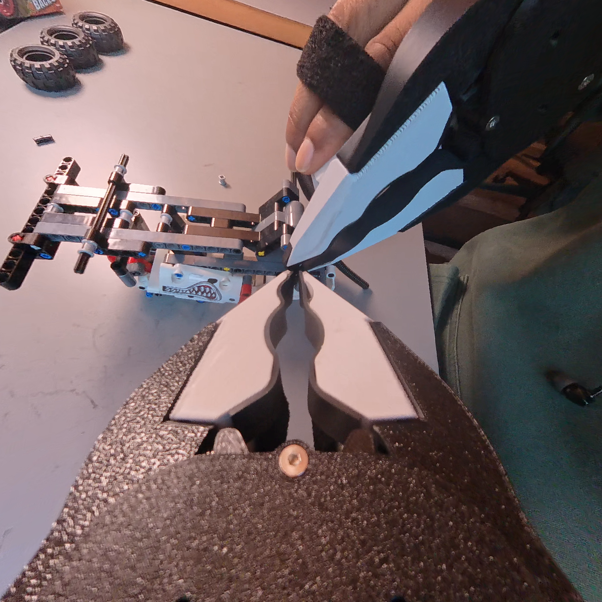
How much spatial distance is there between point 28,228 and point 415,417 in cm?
21.3

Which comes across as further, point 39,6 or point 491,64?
point 39,6

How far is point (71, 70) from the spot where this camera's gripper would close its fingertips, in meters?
0.40

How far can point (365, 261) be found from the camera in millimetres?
274

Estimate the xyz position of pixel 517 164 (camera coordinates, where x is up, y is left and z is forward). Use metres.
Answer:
(0.984, -1.563, 1.820)

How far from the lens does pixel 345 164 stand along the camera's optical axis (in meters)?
0.11

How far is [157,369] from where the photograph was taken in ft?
0.62

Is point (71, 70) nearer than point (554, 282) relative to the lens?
No

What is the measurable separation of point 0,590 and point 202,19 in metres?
0.73

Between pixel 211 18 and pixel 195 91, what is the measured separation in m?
0.24

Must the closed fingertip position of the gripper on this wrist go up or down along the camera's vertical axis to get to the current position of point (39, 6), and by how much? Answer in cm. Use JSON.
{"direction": "up", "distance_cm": 39.9}

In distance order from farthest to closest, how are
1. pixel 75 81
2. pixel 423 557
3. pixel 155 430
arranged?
1. pixel 75 81
2. pixel 155 430
3. pixel 423 557

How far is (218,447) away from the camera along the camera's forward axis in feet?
0.19

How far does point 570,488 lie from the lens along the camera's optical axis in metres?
0.14

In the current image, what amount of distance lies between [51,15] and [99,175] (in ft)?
1.13

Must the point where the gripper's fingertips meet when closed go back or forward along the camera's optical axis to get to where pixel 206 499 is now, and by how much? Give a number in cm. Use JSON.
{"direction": "back", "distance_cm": 10.6}

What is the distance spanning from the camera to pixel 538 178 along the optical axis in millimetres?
1520

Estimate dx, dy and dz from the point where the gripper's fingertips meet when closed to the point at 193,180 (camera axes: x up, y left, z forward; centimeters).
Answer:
(11.9, 11.8, 12.7)

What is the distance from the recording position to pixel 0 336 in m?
0.18

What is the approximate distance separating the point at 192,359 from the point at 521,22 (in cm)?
14.4

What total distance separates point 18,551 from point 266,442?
13.9 centimetres

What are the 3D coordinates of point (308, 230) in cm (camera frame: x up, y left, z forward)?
(3.6, -0.4, 13.0)

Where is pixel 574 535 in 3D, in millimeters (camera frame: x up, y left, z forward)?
(-128, -149, 137)

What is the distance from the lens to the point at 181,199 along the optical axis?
0.554ft

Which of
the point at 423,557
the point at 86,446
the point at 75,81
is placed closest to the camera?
the point at 423,557

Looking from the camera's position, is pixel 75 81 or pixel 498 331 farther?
pixel 75 81

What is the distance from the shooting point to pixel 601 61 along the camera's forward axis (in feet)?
0.32
